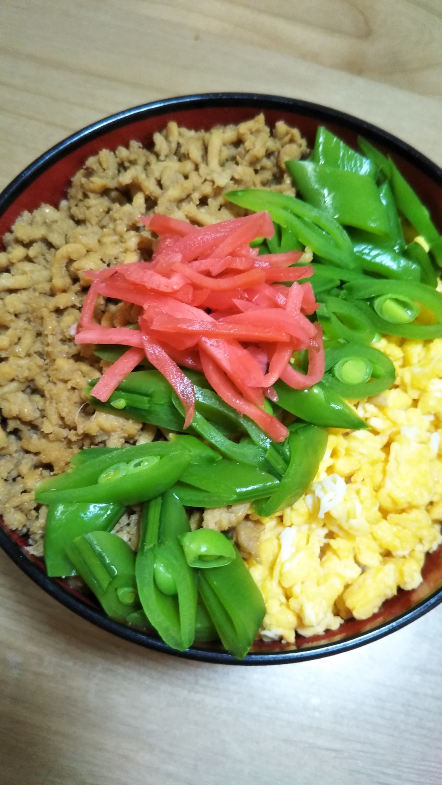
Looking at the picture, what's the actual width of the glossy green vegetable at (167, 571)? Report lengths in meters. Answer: 0.014m.
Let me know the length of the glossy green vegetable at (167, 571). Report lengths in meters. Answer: 0.040m.
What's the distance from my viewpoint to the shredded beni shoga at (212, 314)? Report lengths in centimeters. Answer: 18.5cm.
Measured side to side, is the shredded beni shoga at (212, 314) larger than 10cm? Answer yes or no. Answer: No.
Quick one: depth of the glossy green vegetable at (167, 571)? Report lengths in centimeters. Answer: 17.2cm.
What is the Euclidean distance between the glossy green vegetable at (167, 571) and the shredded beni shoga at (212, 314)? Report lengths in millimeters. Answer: 70mm.
